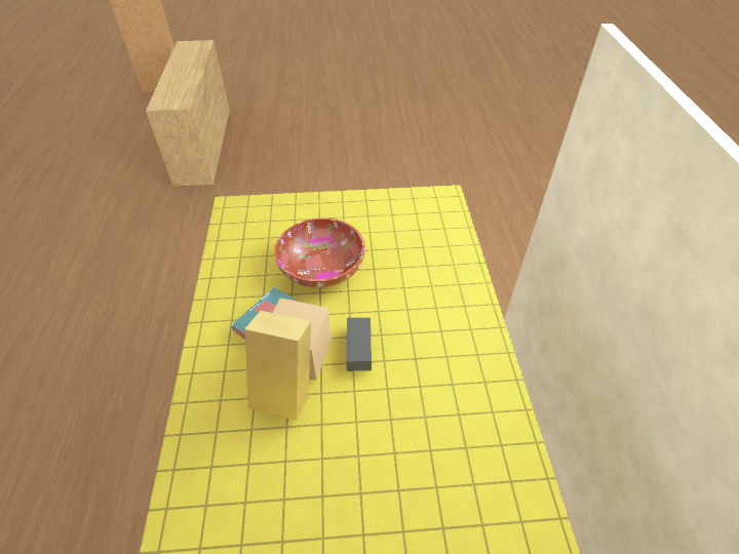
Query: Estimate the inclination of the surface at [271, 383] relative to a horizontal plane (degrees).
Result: 70 deg
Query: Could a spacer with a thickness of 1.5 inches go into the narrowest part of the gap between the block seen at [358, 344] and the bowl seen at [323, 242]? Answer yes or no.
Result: yes
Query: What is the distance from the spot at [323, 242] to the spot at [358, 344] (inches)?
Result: 10.1 inches
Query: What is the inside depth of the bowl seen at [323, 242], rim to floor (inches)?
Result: 1.8 inches
